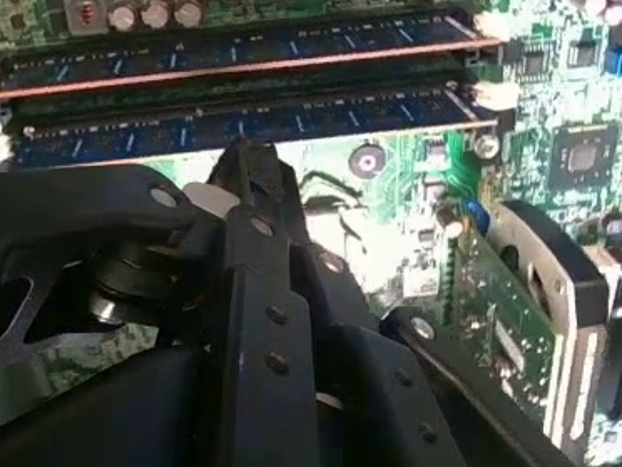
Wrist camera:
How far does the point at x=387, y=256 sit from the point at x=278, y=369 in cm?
~15.9 cm.

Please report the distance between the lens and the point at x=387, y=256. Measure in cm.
~24.0 cm.

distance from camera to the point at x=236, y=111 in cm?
~19.2 cm.

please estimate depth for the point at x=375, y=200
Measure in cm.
~22.8 cm.

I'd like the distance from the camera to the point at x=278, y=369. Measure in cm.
~8.4 cm.

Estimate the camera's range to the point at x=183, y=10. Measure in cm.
~17.3 cm.

